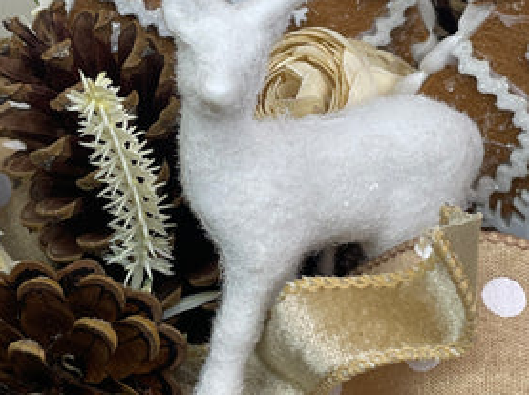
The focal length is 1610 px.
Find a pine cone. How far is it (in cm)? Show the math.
Pixel: (60, 144)
Endpoints: (44, 10), (159, 292)
Apparent size = sqrt((159 - 44)**2 + (292 - 10)**2) = 305 px
Real size ~ 9.6 cm
Distance = focal length * real size / apparent size = 1610 * 9.6 / 305 = 50.7 cm
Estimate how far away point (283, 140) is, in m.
0.460
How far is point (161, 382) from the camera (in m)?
0.470
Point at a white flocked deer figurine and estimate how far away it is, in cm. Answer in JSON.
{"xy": [279, 155], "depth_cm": 45.7}
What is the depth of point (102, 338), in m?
0.461
